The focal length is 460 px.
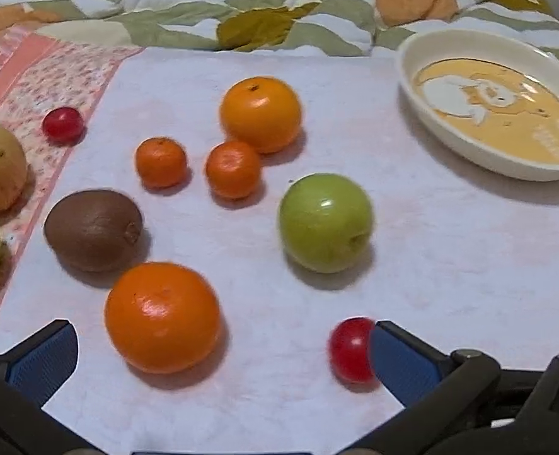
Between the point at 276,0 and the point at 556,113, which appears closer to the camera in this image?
the point at 556,113

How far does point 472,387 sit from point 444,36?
0.408 meters

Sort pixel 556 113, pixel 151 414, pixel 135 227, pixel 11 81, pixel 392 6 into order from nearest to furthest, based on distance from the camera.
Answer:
pixel 151 414 < pixel 135 227 < pixel 556 113 < pixel 11 81 < pixel 392 6

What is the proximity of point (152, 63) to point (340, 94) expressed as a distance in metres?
0.182

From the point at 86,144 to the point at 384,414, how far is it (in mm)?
290

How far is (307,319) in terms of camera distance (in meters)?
0.257

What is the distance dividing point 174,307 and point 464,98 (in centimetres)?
31.0

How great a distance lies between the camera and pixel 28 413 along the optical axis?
65 millimetres

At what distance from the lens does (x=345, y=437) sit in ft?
0.704

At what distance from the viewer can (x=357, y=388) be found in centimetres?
23.1

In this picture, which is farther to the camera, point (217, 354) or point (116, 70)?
point (116, 70)

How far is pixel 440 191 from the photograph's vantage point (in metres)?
0.319

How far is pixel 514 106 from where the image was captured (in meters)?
0.378

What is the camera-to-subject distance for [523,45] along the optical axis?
401 mm

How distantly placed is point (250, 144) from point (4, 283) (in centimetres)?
19.0

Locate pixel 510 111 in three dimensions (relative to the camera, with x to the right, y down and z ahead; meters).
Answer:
(0.207, -0.099, 0.373)

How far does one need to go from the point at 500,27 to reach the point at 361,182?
768 millimetres

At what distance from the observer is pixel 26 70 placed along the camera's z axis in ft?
1.401

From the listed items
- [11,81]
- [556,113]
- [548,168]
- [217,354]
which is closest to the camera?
[217,354]

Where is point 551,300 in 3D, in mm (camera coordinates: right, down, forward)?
(176, 47, 263)

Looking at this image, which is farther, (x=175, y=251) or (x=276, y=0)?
(x=276, y=0)

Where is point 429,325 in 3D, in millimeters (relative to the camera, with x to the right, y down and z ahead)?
(86, 55, 254)

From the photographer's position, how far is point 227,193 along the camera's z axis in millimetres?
299
